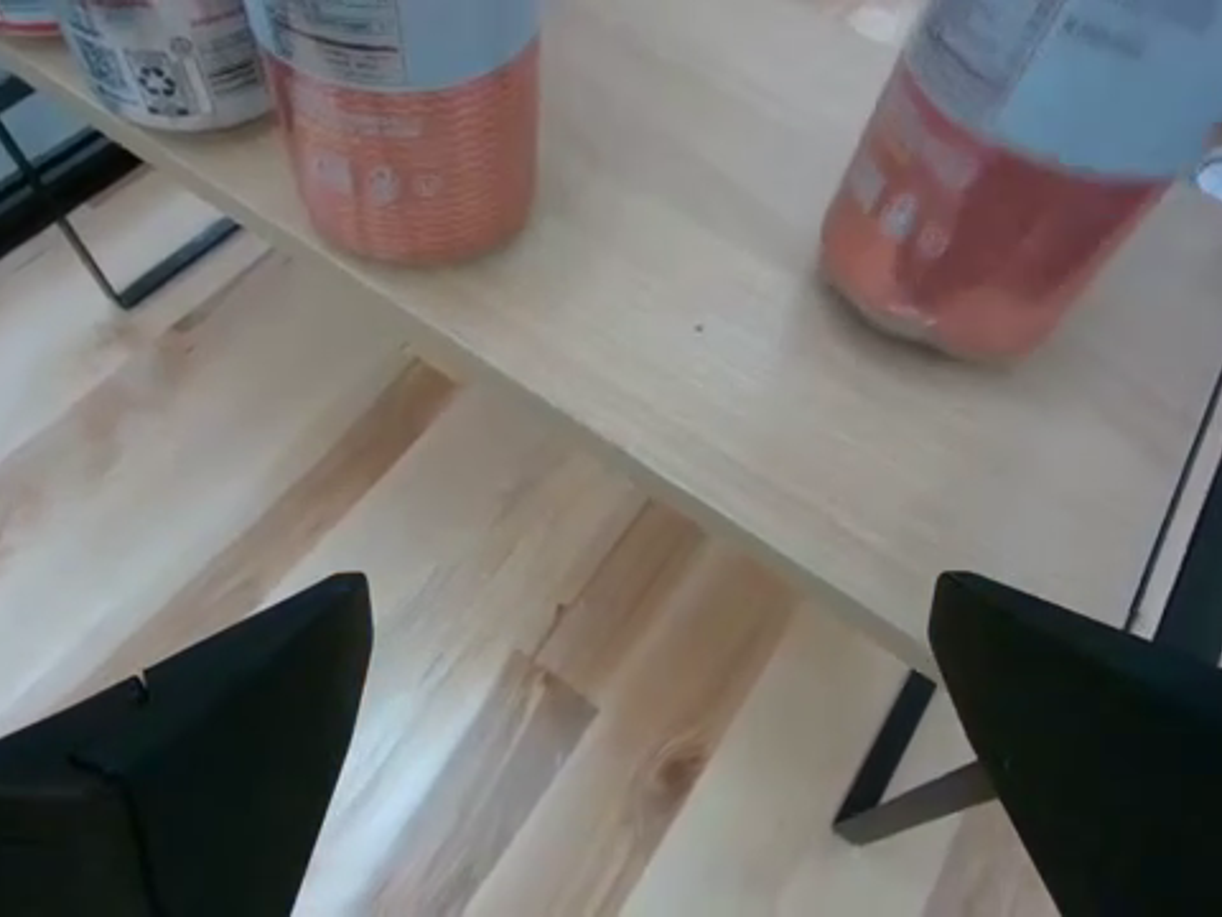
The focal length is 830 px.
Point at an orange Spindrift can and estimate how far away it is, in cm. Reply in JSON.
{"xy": [403, 75], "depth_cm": 16.4}
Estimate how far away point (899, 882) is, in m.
0.300
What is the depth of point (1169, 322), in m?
0.233
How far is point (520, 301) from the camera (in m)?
0.215
